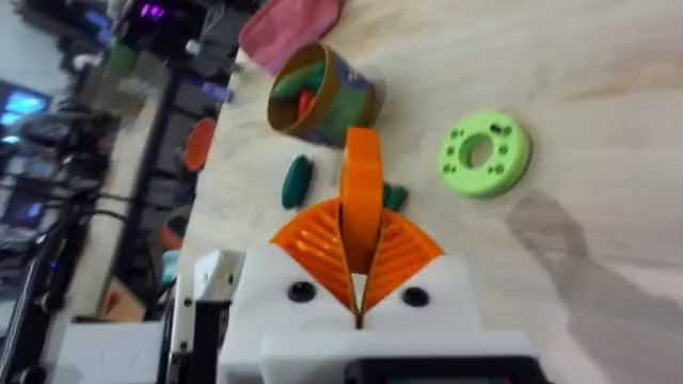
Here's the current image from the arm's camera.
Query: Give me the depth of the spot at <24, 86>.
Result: About 3.462 m
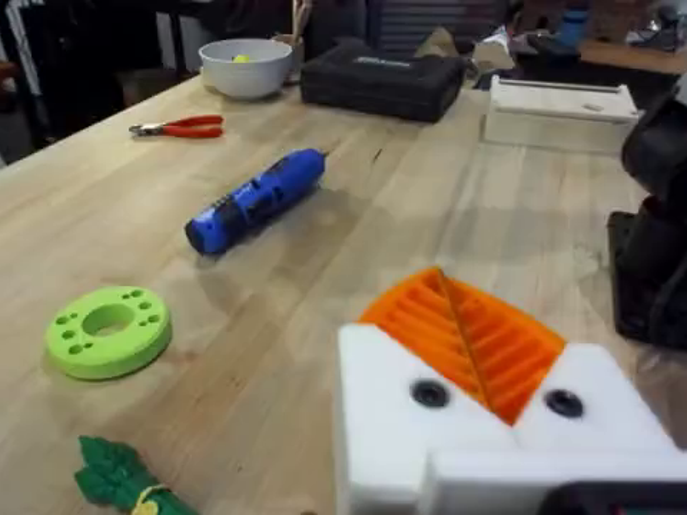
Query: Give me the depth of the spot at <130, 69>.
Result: About 2.458 m
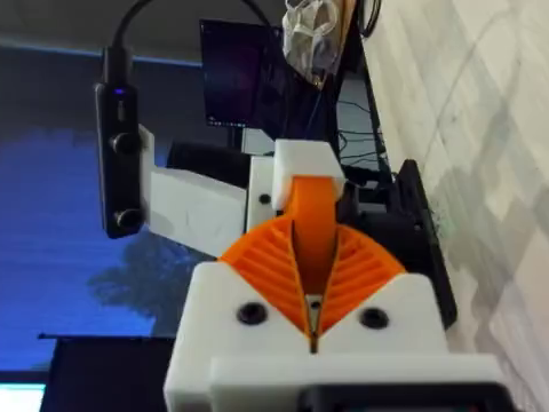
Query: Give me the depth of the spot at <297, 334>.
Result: About 0.134 m
